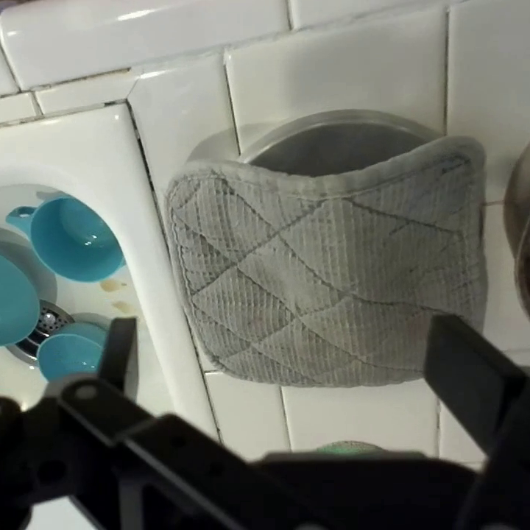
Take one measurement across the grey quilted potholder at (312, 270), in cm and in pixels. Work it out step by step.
Real size ≈ 16.9 cm
Opposite edges: (178, 284), (483, 254)
Apparent size = √((483 − 178)² + (284 − 254)²) = 306 px
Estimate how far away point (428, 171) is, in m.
0.23
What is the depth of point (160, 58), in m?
0.29
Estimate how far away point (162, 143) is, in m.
0.31
